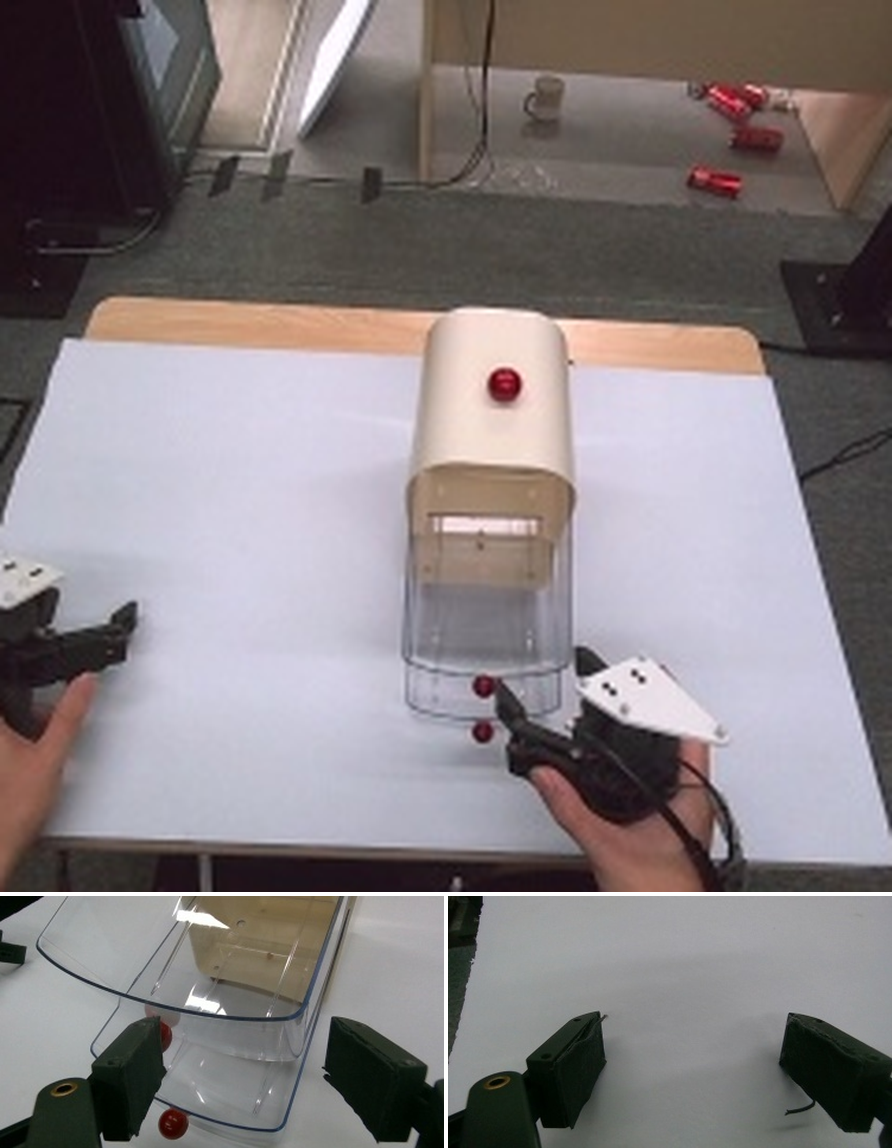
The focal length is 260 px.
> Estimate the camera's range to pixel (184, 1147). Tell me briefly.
Roughly 17.5 cm.
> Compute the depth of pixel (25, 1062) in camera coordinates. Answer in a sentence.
The camera is 23.8 cm from pixel (25, 1062).
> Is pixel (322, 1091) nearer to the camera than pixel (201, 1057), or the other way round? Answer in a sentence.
Pixel (322, 1091) is closer.
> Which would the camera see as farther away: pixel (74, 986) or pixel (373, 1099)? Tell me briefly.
Probably pixel (74, 986).
